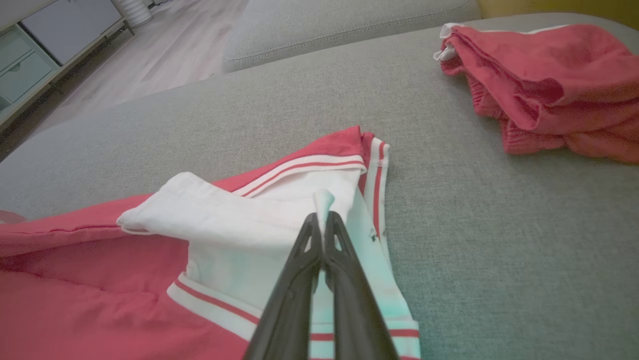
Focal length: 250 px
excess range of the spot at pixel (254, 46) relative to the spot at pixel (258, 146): 26.9 centimeters.
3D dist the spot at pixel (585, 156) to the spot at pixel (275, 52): 50.2 centimeters.
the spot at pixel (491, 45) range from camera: 17.0 centimeters.
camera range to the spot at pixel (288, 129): 23.7 centimeters.
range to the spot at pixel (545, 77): 13.2 centimeters.
